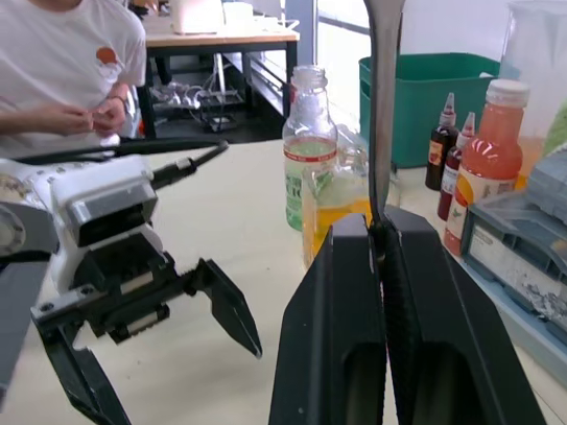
Prompt: Quick check: the cap seen at x=505, y=92 wider than 5.5 cm?
Response: No

Prompt: So how far away from us is the juice bottle seen at x=492, y=157 in this picture? Tell me briefly.
Response: 41.9 cm from the camera.

